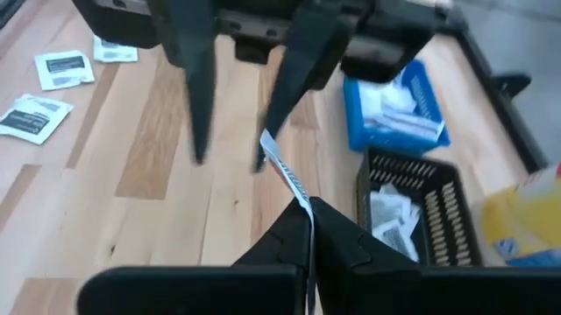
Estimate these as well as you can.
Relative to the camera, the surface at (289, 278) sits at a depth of 0.035m.
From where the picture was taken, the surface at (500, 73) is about 0.487m away.
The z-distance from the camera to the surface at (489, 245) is 0.301m.
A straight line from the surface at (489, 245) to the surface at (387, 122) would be 0.171m long.
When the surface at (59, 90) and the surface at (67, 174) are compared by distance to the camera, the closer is the surface at (67, 174).
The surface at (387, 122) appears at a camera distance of 0.345m.
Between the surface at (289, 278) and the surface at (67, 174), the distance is 0.312m.
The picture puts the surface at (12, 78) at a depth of 0.311m.
